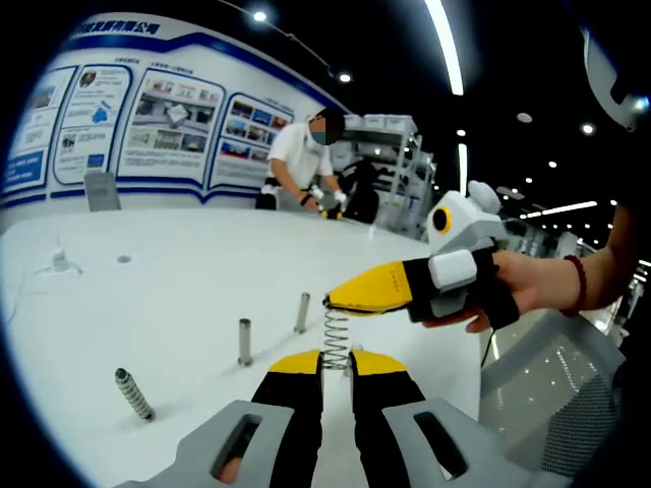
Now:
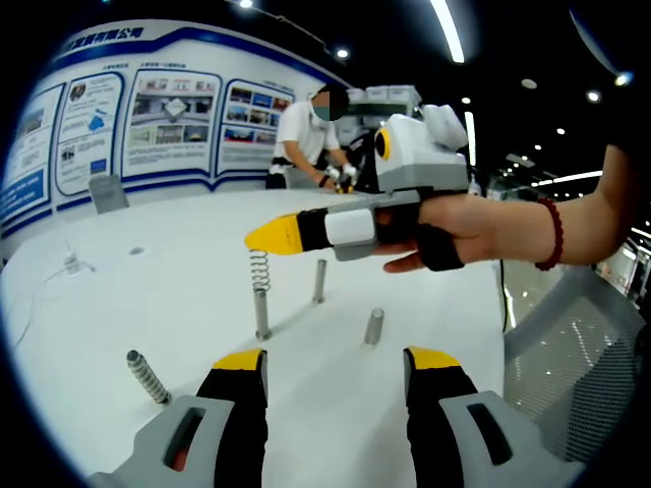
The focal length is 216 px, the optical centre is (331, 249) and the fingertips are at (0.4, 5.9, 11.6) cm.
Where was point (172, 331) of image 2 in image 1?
[156, 349]
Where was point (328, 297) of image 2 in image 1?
[309, 328]
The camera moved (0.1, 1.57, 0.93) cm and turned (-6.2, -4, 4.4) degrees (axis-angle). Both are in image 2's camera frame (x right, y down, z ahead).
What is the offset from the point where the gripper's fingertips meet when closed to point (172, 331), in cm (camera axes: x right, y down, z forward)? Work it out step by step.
Same point in image 1: (156, 349)
Lens distortion: too large to triangulate
Estimated depth ~ 17.6 cm
Right of the camera ~ -17.4 cm
Down from the camera ~ 9.0 cm
From the fingertips = (right, down, depth) - fingertips = (-17.4, 9.0, 17.6) - (0.4, 5.9, 11.6) = (-17.8, 3.1, 6.0) cm
Would closing now pinch that exact spot? no
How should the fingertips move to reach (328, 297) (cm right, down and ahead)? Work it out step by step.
Same point in image 1: (309, 328)
Lens distortion: small
Corrected for the turn = (309, 328) rotated by (6.2, 4, -4.4) degrees = (330, 303)
Parallax in y = 303 - 297 = 6 px, too small to triangulate
Estimated depth ~ 29.2 cm
Right of the camera = (x - centre x) * depth / focal length = (328 - 331) * 29.2 / 216 = -0.4 cm
Down from the camera = (y - centre y) * depth / focal length = (297 - 249) * 29.2 / 216 = 6.5 cm
From the fingertips = (right, down, depth) - fingertips = (-0.4, 6.5, 29.2) - (0.4, 5.9, 11.6) = (-0.8, 0.6, 17.6) cm
Would closing now pinch that exact spot? no
